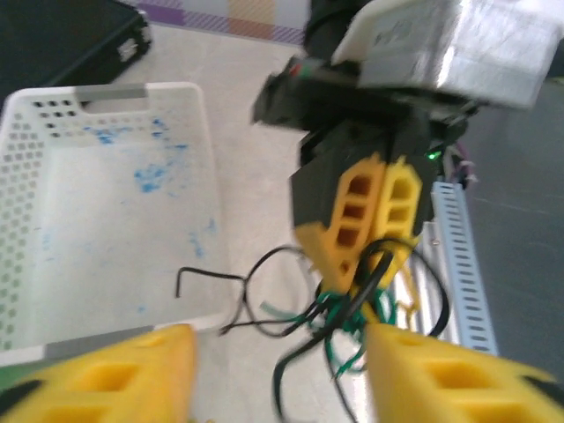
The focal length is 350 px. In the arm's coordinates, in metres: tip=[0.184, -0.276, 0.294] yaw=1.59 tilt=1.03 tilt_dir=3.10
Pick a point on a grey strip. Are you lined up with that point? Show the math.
Grey strip: pixel (81, 345)
Spot straight below the gripper: (250, 407)
Offset right in the picture ≈ -0.131 m
Offset up in the picture ≈ 0.036 m
Picture right, in the arm's axes = (cos(yaw), sin(yaw)) = (cos(1.59), sin(1.59)) = (-0.019, 1.000)
Picture up, in the arm's axes = (-sin(yaw), cos(yaw)) = (-1.000, -0.019)
Move = offset right × picture right + offset up × picture up = -0.131 × (-0.019, 1.000) + 0.036 × (-1.000, -0.019) = (-0.034, -0.132) m
Target = tip + move = (0.184, -0.276) + (-0.034, -0.132) = (0.150, -0.408) m
Distance to move = √((-0.034)² + (-0.132)²) = 0.136 m
Lined up (within 0.02 m)? 0.136 ≥ 0.02, so no
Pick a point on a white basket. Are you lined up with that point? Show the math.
White basket: pixel (110, 204)
Spot straight below the gripper: (250, 407)
Offset right in the picture ≈ -0.176 m
Offset up in the picture ≈ 0.212 m
Picture right, in the arm's axes = (cos(yaw), sin(yaw)) = (cos(1.59), sin(1.59)) = (-0.019, 1.000)
Picture up, in the arm's axes = (-sin(yaw), cos(yaw)) = (-1.000, -0.019)
Move = offset right × picture right + offset up × picture up = -0.176 × (-0.019, 1.000) + 0.212 × (-1.000, -0.019) = (-0.209, -0.180) m
Target = tip + move = (0.184, -0.276) + (-0.209, -0.180) = (-0.025, -0.456) m
Distance to move = √((-0.209)² + (-0.180)²) = 0.276 m
Lined up (within 0.02 m)? 0.276 ≥ 0.02, so no
